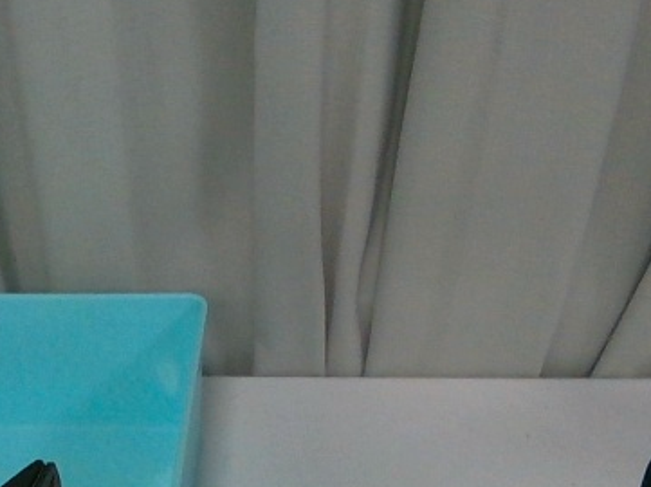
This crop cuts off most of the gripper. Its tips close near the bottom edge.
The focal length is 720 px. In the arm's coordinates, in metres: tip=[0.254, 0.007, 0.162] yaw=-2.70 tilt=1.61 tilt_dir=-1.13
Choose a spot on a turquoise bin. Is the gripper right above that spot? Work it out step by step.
Turquoise bin: pixel (159, 413)
Spot straight below the gripper: below the picture
Offset right in the picture ≈ -0.082 m
Offset up in the picture ≈ 0.327 m
Picture right, in the arm's axes = (cos(yaw), sin(yaw)) = (cos(-2.70), sin(-2.70)) = (-0.904, -0.427)
Picture up, in the arm's axes = (-sin(yaw), cos(yaw)) = (0.427, -0.904)
Move = offset right · picture right + offset up · picture up = -0.082 · (-0.904, -0.427) + 0.327 · (0.427, -0.904) = (0.214, -0.261) m
New position = tip + move = (0.254, 0.007) + (0.214, -0.261) = (0.468, -0.254) m
Length of the move = √(0.214² + (-0.261)²) = 0.338 m
Lined up (within 0.02 m)? 0.338 ≥ 0.02, so no
